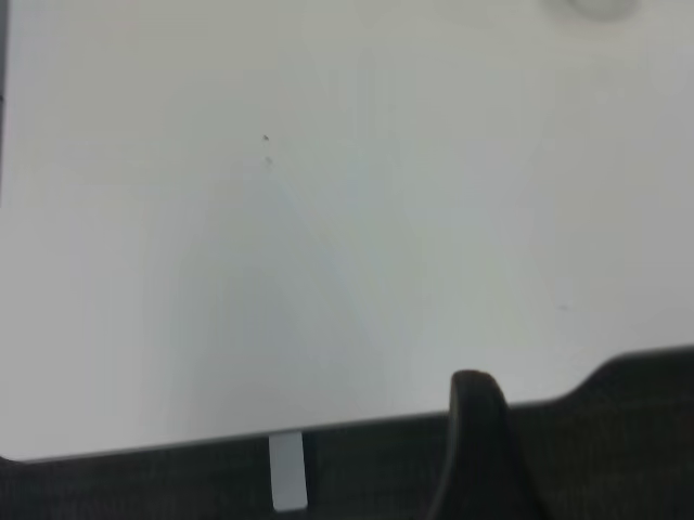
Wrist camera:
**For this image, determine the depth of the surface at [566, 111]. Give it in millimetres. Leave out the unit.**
540

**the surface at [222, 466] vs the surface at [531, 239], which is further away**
surface at [222, 466]

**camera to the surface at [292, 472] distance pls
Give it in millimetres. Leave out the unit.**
1177

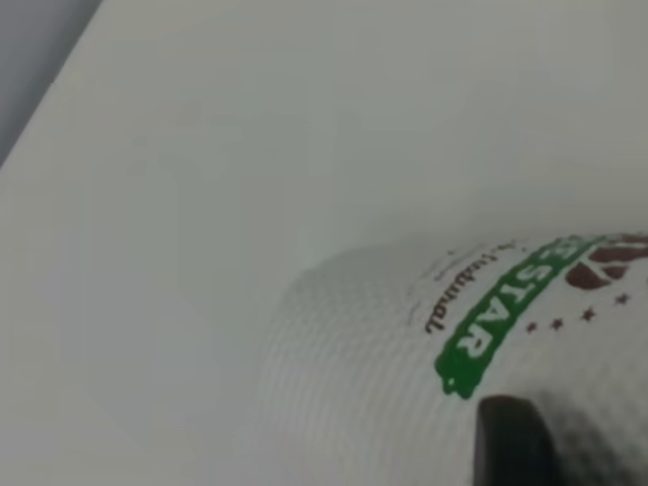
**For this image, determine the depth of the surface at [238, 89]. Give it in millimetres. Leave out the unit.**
285

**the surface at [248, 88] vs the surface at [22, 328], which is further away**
surface at [22, 328]

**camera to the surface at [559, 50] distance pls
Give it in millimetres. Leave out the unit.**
216

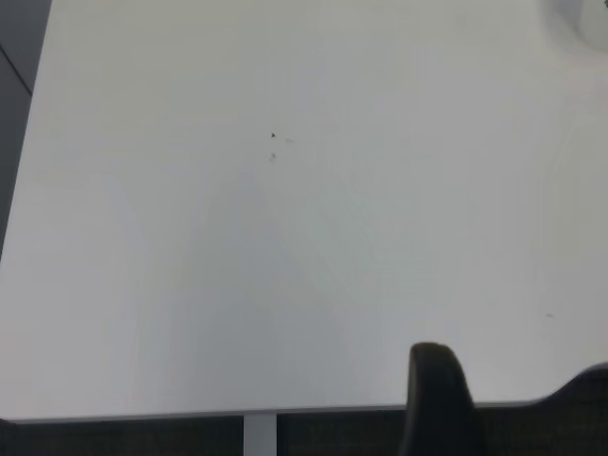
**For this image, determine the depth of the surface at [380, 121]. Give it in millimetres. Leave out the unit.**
567

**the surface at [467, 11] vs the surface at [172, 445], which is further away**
surface at [172, 445]

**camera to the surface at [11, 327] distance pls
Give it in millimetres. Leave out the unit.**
501

